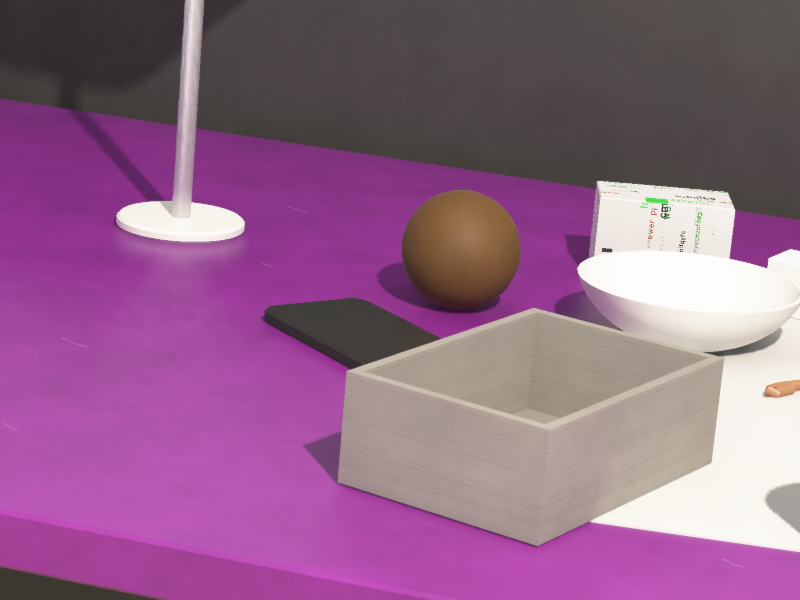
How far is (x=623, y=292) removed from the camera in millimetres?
1614

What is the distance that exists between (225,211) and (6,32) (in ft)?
1.392

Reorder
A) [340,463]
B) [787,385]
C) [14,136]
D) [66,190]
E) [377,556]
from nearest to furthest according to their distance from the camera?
[377,556], [340,463], [787,385], [66,190], [14,136]

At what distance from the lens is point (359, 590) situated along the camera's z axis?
45.86 inches

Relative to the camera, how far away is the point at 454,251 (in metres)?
1.562

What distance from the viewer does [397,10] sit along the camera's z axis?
6.550ft

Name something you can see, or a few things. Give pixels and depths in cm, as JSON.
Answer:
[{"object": "box", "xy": [661, 220], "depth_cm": 168.3}, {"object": "bin", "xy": [517, 454], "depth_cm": 121.8}]

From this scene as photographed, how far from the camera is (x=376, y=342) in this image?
149.2 cm

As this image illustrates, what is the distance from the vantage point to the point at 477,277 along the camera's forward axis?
1.568 metres

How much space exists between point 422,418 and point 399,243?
51.0cm

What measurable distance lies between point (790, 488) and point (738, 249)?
498 mm

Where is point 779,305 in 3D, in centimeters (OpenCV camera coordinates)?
(23.0, 0.3, 158.9)

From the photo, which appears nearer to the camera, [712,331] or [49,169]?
[712,331]

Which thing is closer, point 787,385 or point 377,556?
point 377,556

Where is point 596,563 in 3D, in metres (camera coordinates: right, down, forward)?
(0.090, 0.121, 1.209)

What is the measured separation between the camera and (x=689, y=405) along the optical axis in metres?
1.321

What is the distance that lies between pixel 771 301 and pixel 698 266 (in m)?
0.058

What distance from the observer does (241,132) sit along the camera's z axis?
6.755 ft
